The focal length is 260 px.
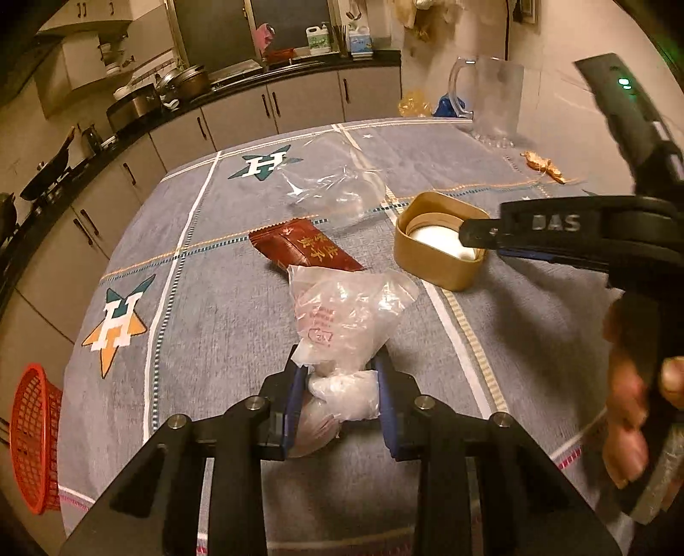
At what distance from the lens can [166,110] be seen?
1.178 m

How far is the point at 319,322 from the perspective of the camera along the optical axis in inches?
4.15

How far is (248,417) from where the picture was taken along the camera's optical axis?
7.1 cm

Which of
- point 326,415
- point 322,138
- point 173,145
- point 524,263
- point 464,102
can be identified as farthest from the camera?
point 173,145

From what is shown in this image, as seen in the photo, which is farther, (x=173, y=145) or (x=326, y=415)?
(x=173, y=145)

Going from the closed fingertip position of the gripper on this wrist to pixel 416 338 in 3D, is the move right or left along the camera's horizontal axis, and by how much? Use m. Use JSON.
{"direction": "right", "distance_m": 0.046}

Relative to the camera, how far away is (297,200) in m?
0.256

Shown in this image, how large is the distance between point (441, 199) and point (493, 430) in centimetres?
17.4

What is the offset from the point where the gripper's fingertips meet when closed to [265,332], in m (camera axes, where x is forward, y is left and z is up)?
(0.031, 0.047, 0.004)

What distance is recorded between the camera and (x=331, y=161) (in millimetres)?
311

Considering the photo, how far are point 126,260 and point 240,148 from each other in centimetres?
27.4

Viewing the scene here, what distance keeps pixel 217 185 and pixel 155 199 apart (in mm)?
125

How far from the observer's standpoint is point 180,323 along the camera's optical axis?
0.562 ft

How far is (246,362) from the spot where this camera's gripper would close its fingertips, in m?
0.062

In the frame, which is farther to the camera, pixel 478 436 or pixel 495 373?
pixel 495 373

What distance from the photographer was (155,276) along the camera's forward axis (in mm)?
209

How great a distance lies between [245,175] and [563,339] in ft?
1.260

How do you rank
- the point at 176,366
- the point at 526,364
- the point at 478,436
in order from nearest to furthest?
the point at 478,436
the point at 526,364
the point at 176,366

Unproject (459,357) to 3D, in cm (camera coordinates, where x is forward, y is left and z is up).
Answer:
(13.8, -7.0, -4.3)

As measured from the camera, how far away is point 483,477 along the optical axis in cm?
5.4

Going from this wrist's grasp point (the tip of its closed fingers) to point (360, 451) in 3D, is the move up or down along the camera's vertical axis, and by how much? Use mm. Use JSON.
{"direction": "down", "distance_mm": 49}

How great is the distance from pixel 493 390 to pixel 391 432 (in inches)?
3.43

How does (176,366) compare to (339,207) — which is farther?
(339,207)

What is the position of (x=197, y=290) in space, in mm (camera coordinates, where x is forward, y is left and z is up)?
(192, 116, -5)

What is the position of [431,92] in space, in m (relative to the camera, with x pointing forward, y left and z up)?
(0.845, -0.386, 0.814)

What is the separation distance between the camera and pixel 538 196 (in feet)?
0.764

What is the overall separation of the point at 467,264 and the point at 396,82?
145.4 cm
